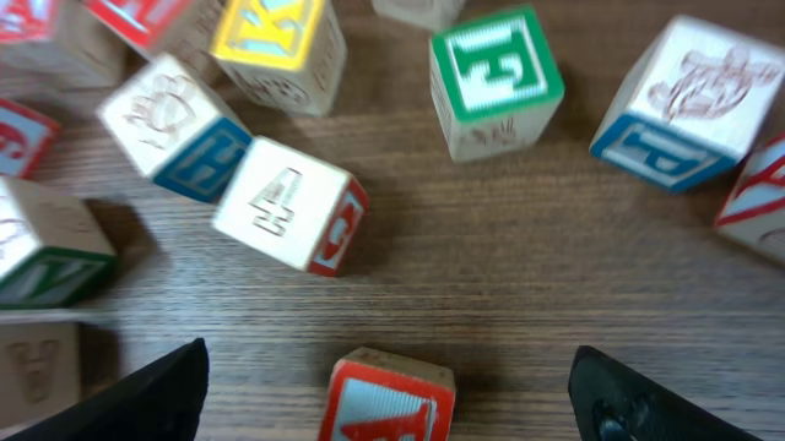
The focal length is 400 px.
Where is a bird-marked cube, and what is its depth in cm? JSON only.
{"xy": [296, 200], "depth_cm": 10.7}
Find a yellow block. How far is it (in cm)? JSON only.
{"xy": [265, 31], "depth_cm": 12.1}
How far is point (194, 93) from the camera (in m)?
0.119
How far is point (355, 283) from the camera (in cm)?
13.2
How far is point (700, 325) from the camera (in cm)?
11.7
